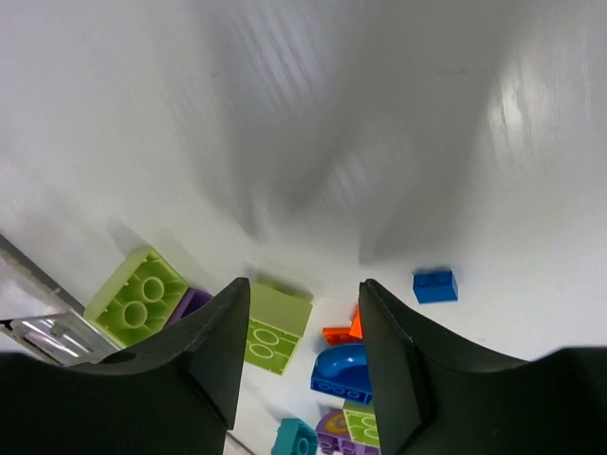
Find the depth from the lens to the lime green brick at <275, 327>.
Approx. 17.1 centimetres.
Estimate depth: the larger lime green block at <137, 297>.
Approx. 18.6 centimetres.
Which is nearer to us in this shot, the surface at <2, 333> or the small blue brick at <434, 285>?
The small blue brick at <434, 285>.
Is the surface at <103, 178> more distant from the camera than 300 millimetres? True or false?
False.
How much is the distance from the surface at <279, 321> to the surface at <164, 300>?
Approx. 6.9 centimetres.
